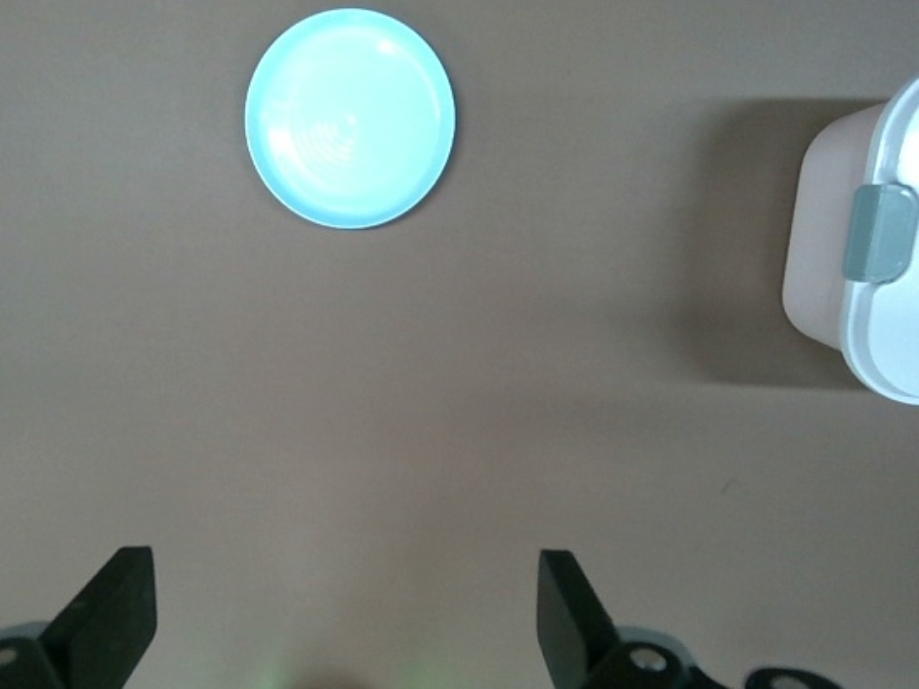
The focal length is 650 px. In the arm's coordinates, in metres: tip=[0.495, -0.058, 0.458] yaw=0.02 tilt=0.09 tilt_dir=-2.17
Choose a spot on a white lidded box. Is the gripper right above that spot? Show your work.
White lidded box: at (869, 247)
Where the gripper would land: (402, 325)
Error right in the picture ≈ 0.321 m
Error up in the picture ≈ 0.073 m
Picture right, in the arm's axes = (cos(yaw), sin(yaw)) = (cos(0.02), sin(0.02)) = (1.000, 0.020)
Picture up, in the arm's axes = (-sin(yaw), cos(yaw)) = (-0.020, 1.000)
Move = error right × picture right + error up × picture up = 0.321 × (1.000, 0.020) + 0.073 × (-0.020, 1.000) = (0.320, 0.079) m
New position = tip + move = (0.495, -0.058) + (0.320, 0.079) = (0.815, 0.021) m
Length of the move = √(0.320² + 0.079²) = 0.330 m
Lined up (within 0.02 m)? 0.330 ≥ 0.02, so no
